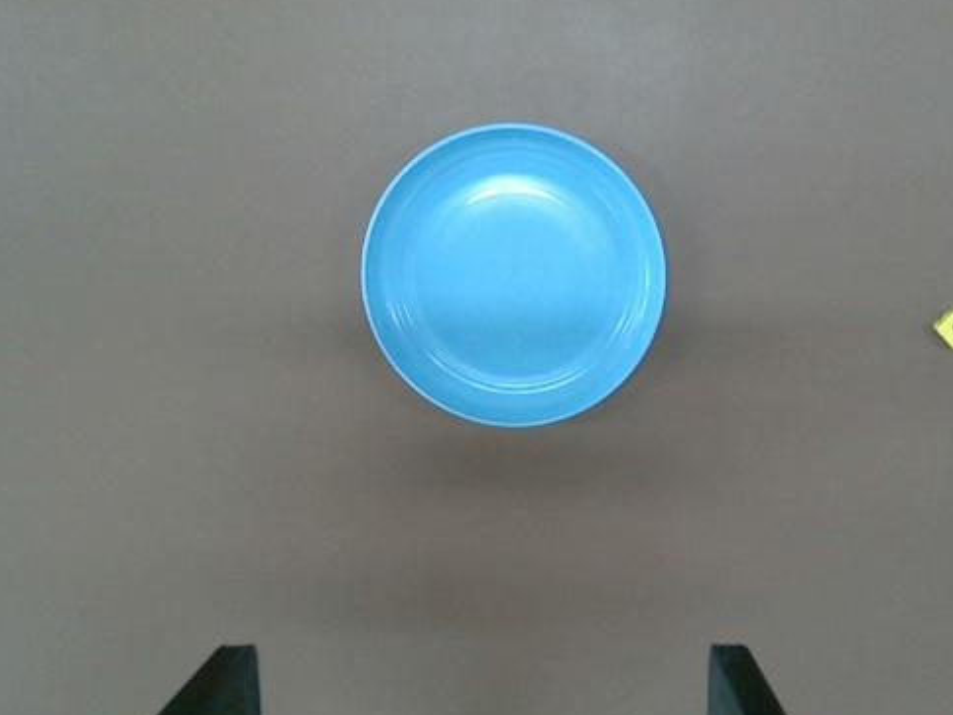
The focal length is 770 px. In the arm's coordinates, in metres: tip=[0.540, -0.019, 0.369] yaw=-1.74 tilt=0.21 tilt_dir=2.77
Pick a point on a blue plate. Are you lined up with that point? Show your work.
Blue plate: pixel (516, 276)
Spot straight below the gripper: (540, 309)
Offset right in the image: about -0.015 m
Offset up in the image: about 0.022 m
Image right, in the arm's axes = (cos(yaw), sin(yaw)) = (cos(-1.74), sin(-1.74)) = (-0.168, -0.986)
Image up, in the arm's axes = (-sin(yaw), cos(yaw)) = (0.986, -0.168)
Move = offset right * image right + offset up * image up = -0.015 * (-0.168, -0.986) + 0.022 * (0.986, -0.168) = (0.024, 0.011) m
New position = tip + move = (0.540, -0.019) + (0.024, 0.011) = (0.564, -0.008) m
Length of the move = sqrt(0.024^2 + 0.011^2) = 0.026 m
Lined up (within 0.02 m)? 0.026 >= 0.02, so no
